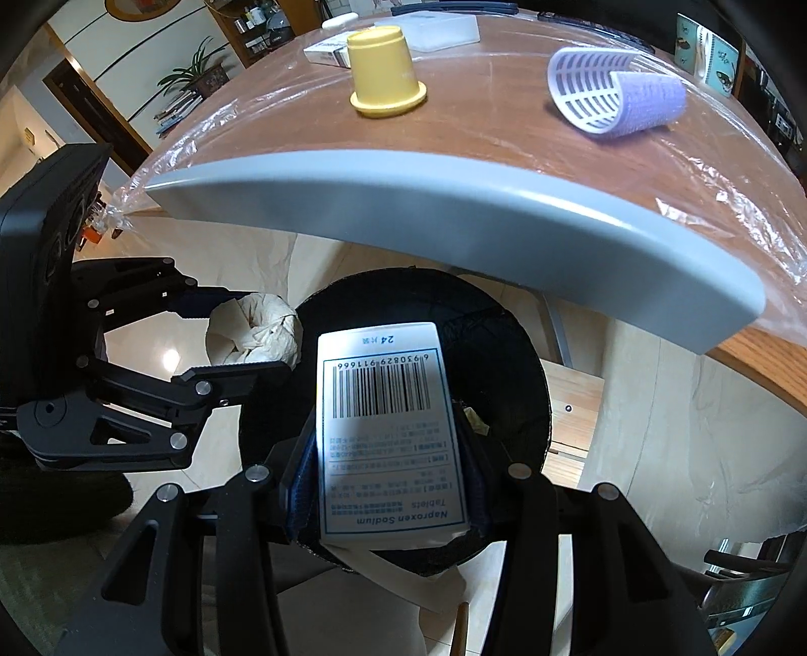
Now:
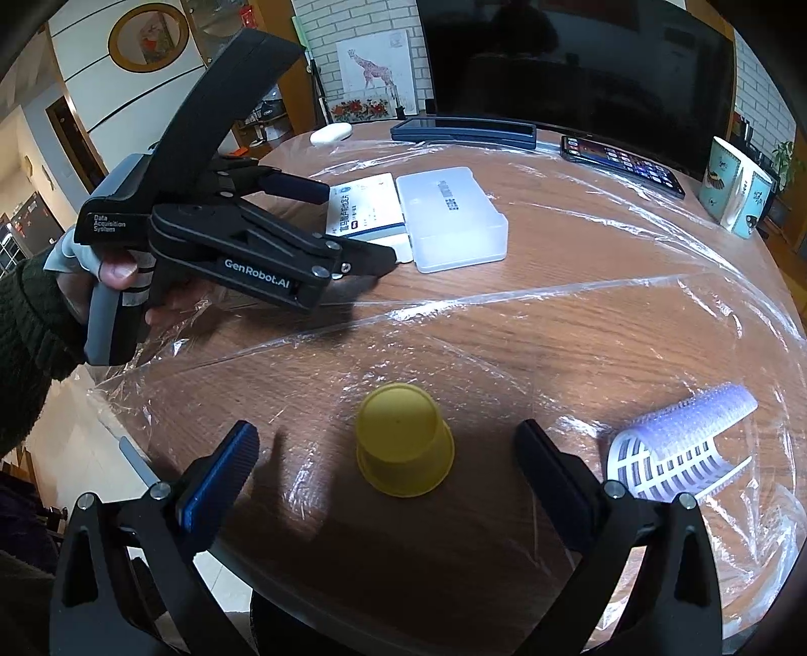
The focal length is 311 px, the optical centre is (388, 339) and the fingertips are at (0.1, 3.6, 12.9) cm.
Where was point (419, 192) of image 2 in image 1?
[408, 22]
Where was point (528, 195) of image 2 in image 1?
[499, 28]
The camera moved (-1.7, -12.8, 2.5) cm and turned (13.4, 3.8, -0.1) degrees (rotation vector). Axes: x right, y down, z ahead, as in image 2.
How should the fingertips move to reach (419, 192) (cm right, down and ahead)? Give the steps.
Same point in image 1: (408, 22)
Lens distortion: too large to triangulate
Depth by eye ≈ 17.8 cm
Right of the camera ≈ 2.0 cm
Down from the camera ≈ -9.2 cm
From the fingertips = (right, down, depth) − fingertips = (2.0, -9.2, 17.8) − (0.1, 3.6, 12.9) = (1.9, -12.8, 4.9) cm
Between the fingers? no
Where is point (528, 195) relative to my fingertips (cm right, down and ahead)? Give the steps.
Same point in image 1: (499, 28)
Lens distortion: too large to triangulate
Depth by eye ≈ 19.9 cm
Right of the camera ≈ 10.6 cm
Down from the camera ≈ -10.9 cm
From the fingertips = (right, down, depth) − fingertips = (10.6, -10.9, 19.9) − (0.1, 3.6, 12.9) = (10.5, -14.5, 7.0) cm
Between the fingers? no
